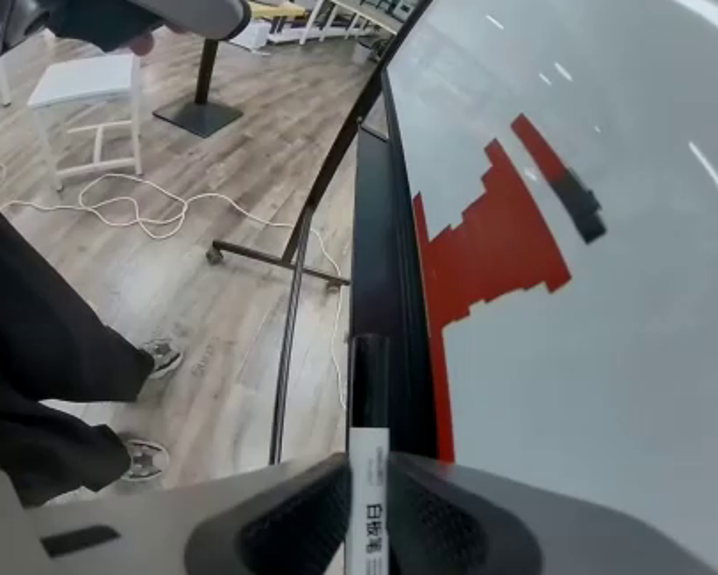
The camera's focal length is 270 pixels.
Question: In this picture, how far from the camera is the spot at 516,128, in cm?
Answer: roughly 13.1 cm

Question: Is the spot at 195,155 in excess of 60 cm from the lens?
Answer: yep

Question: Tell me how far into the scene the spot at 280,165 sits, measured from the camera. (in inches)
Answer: roughly 58.0 in

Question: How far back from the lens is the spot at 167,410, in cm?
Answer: roughly 71.2 cm

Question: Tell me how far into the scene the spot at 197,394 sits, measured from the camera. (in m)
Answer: roughly 0.779 m

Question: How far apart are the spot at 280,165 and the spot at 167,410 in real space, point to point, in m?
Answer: roughly 1.345 m

